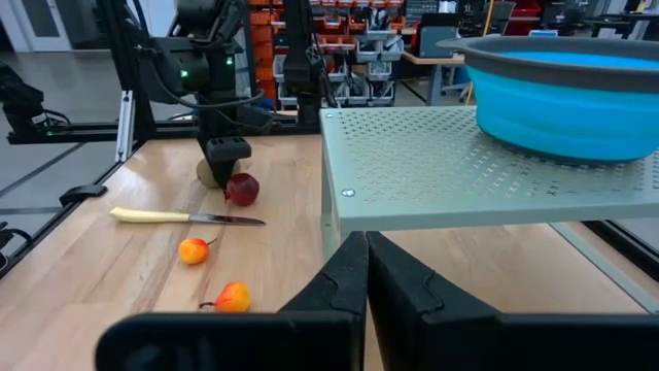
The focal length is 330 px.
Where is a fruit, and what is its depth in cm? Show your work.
Pixel: (241, 192)
Edge pixels: (235, 203), (249, 174)
Apparent size = sqrt((249 - 235)^2 + (203 - 174)^2) = 32 px
True size: about 4.7 cm
Distance from the camera = focal length * true size / apparent size = 330 * 4.7 / 32 = 48.5 cm
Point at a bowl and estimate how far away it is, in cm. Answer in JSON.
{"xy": [566, 89], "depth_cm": 22.2}
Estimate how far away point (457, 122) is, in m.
0.37
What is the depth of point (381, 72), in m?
2.25
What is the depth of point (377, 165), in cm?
27.5
